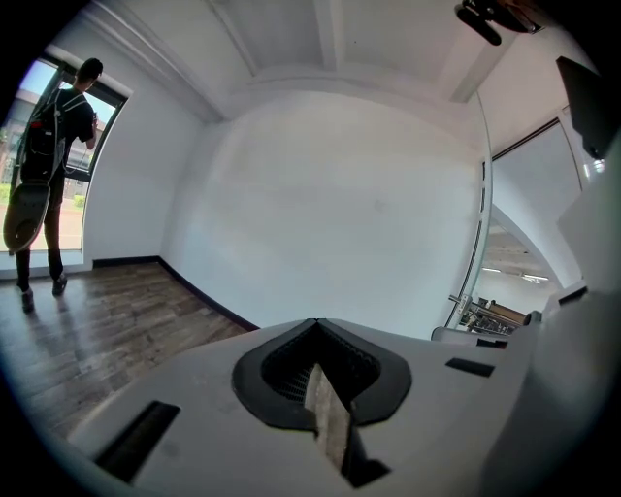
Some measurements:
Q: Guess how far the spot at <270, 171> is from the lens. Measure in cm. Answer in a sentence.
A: Seen from the camera, the spot at <270, 171> lies at a depth of 115.5 cm.
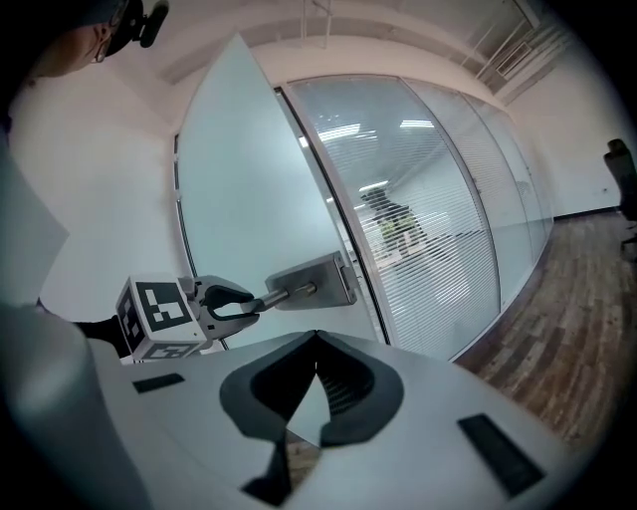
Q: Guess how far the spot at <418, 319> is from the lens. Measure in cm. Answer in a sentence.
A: Seen from the camera, the spot at <418, 319> lies at a depth of 71.3 cm.
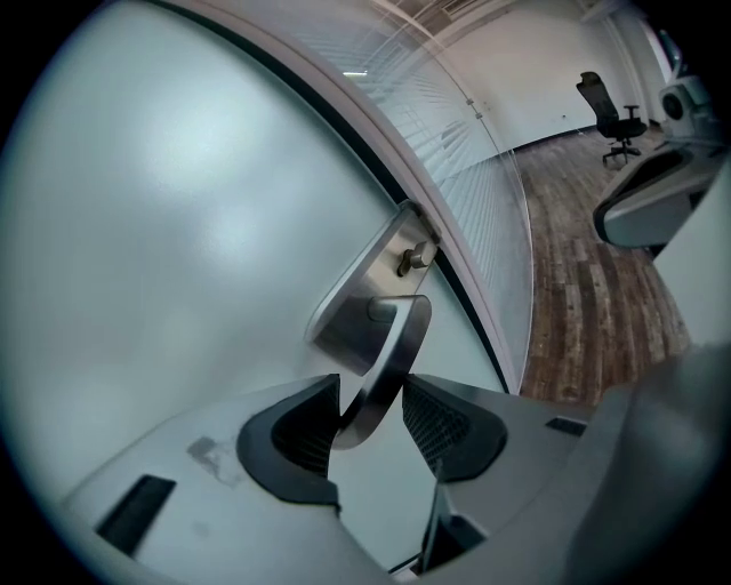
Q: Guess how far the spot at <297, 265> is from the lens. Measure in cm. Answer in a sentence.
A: Seen from the camera, the spot at <297, 265> lies at a depth of 13.7 cm.
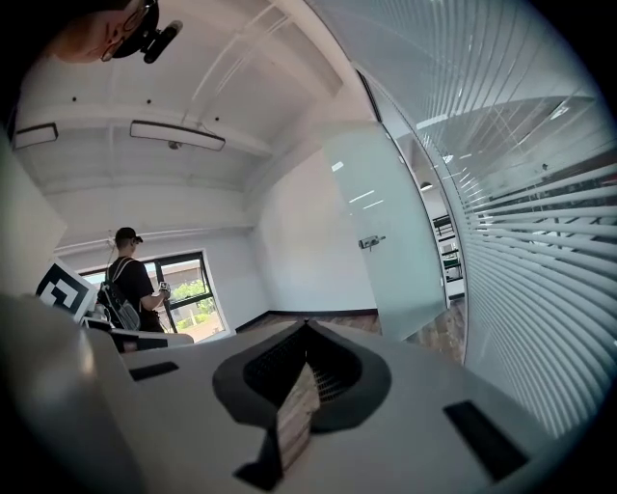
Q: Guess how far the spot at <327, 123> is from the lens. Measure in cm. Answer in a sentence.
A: Seen from the camera, the spot at <327, 123> lies at a depth of 122.2 cm.
